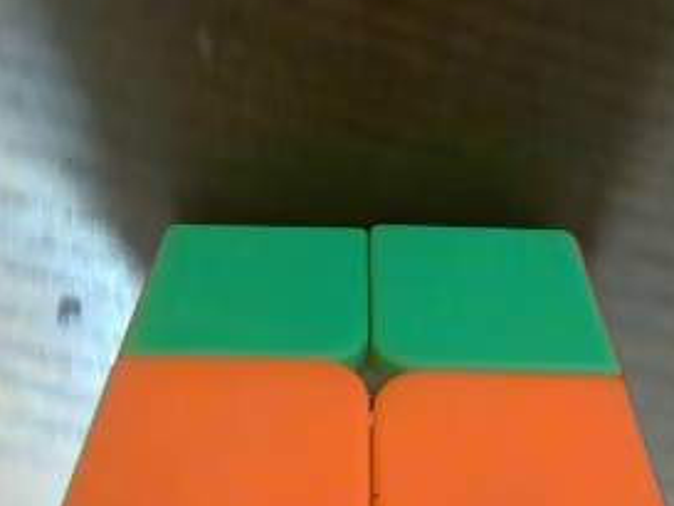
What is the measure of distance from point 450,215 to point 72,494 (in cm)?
5.6

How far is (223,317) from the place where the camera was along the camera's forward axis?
0.268 ft

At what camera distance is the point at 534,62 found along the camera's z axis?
8.9 cm

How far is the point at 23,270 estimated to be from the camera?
105 mm

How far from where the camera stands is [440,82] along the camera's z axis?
0.297ft

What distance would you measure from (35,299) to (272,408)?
0.050 metres

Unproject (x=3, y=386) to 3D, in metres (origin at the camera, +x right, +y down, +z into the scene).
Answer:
(-0.049, 0.019, 0.117)

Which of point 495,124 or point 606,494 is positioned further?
point 495,124

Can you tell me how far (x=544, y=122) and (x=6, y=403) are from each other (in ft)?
0.283

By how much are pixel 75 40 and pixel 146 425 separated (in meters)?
0.043

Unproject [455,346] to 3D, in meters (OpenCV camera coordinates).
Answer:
(0.012, 0.009, 0.079)

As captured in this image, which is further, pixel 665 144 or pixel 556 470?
pixel 665 144

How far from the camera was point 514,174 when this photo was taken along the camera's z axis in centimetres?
9.7

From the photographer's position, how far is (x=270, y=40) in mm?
87

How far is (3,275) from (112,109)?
2.9cm

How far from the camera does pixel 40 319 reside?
0.360 ft

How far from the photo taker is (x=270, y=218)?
101 millimetres

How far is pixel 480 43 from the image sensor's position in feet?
0.288

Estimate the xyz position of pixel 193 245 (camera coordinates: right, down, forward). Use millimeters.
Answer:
(-16, -1, 91)
